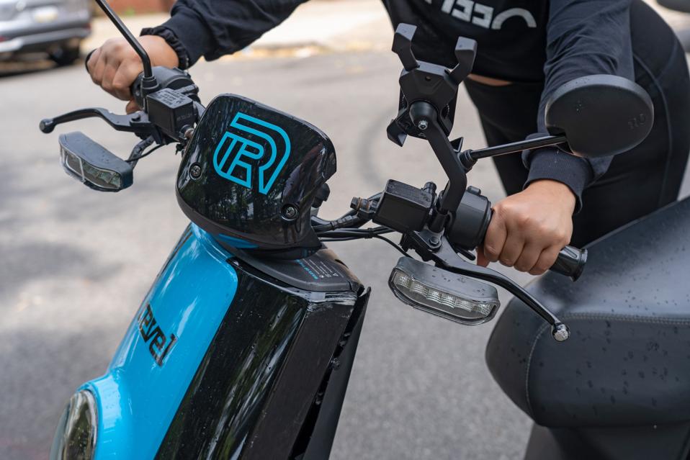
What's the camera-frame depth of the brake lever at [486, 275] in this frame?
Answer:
I'd say 1035 mm.
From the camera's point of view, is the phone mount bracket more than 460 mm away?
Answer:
Yes
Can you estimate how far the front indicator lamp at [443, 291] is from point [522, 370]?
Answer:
Looks like 290 mm.
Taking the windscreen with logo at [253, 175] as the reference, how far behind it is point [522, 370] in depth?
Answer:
Approximately 223 mm.
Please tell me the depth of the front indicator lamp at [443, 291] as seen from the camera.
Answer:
The depth is 1000 mm.
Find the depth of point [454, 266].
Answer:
Estimated at 1039 mm.
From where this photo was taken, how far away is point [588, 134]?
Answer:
The depth is 969 mm.
